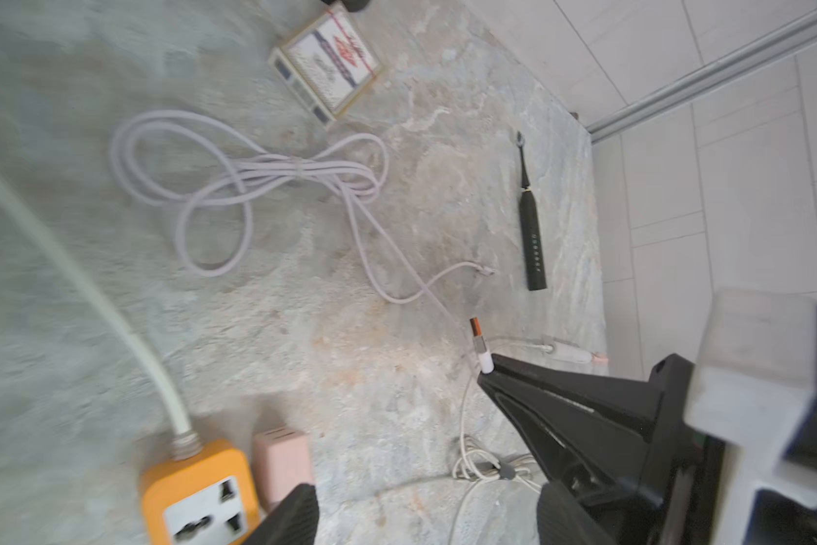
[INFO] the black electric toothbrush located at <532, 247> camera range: 463 mm.
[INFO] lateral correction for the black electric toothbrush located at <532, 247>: Right.
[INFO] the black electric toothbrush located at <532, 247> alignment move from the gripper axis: 146 mm right; 50 mm down.
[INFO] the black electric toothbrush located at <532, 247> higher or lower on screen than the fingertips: Higher.
